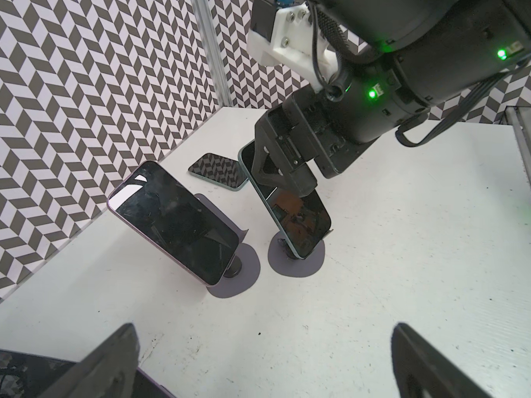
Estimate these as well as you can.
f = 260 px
**Question:** Does the right side of the frame lie nearer to the purple-cased phone than the left side does?
**Answer:** no

**Question:** In a selfie-style mirrored version of this photo, is the purple-cased phone on the left side?
**Answer:** no

